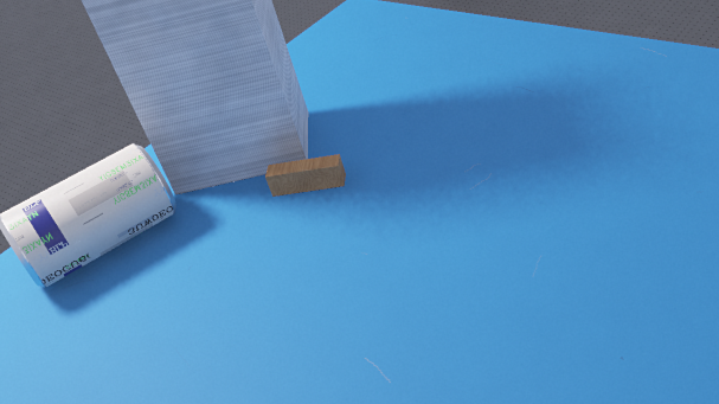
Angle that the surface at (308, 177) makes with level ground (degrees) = 89
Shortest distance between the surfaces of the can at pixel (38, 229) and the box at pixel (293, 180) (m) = 0.075
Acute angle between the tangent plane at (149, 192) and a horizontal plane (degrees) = 73
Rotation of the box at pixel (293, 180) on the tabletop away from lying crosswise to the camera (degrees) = 4
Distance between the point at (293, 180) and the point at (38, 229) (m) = 0.195
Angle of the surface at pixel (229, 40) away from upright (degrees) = 0
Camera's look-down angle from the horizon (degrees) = 37
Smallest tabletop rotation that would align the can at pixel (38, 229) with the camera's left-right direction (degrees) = 34
